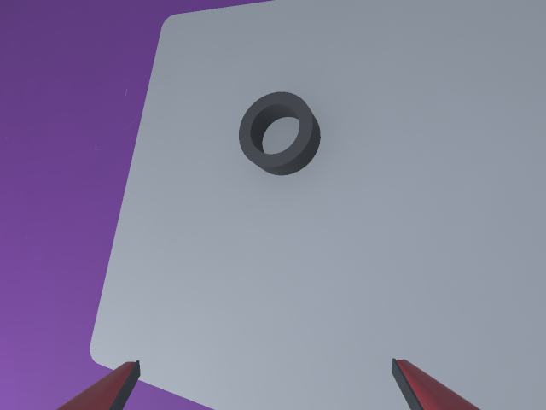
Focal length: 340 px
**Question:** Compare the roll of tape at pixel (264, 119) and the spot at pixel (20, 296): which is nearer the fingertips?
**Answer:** Of the roll of tape and the spot at pixel (20, 296), the manipulator's fingertips sit nearer to the roll of tape.

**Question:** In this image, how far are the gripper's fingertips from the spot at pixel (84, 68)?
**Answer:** Straight-line range from the fingertips to the spot at pixel (84, 68): 32.6 cm.

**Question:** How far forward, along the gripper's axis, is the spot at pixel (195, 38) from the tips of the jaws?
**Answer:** In the gripper's forward direction, the gap from the tips to the spot at pixel (195, 38) measures 20.2 cm.

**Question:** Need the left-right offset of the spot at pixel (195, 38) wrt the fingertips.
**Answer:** Measured sideways from the fingers, the position of the spot at pixel (195, 38) is 5.6 cm to the left.

